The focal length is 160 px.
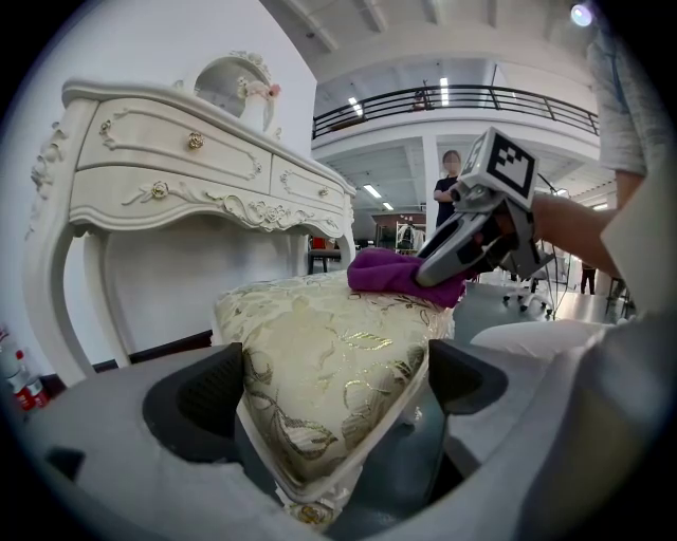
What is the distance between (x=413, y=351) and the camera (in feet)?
0.304

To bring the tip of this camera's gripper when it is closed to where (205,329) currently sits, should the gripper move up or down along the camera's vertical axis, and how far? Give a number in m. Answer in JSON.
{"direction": "down", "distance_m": 0.229}

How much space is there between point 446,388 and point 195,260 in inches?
31.88

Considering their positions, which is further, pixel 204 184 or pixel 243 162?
pixel 243 162

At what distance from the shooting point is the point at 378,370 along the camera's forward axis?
0.075 m

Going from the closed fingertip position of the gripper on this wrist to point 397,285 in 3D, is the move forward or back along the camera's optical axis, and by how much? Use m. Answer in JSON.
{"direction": "forward", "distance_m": 0.064}

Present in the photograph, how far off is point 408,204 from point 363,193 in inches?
66.92

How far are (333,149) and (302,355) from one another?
361.7 cm

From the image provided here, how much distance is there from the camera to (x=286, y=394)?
0.205 feet

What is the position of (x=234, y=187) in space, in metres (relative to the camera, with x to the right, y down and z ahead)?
(-0.222, -0.171, 0.285)

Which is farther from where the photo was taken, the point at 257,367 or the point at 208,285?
the point at 208,285

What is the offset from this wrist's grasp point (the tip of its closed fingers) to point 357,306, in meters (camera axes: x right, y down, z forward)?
(0.009, -0.017, 0.034)

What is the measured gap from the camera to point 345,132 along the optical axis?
2526mm

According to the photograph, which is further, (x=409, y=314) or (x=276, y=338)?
(x=409, y=314)

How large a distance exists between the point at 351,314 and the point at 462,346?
84mm

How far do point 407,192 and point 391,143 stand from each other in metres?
2.659

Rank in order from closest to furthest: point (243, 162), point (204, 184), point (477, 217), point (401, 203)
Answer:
point (477, 217), point (204, 184), point (243, 162), point (401, 203)

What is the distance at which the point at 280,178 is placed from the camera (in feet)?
1.296

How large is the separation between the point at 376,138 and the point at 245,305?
3262 mm

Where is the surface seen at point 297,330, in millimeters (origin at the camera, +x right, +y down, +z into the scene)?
(-28, 44, 104)

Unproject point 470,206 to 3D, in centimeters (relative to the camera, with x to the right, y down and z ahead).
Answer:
(15.3, -7.1, 14.8)

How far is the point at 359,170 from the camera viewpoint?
12.435 ft

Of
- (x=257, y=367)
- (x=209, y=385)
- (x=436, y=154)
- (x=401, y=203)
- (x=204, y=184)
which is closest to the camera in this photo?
(x=209, y=385)

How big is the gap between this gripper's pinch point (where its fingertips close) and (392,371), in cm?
4.0

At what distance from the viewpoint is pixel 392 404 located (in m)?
0.070

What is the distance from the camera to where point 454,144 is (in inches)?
79.08

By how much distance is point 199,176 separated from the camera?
0.702ft
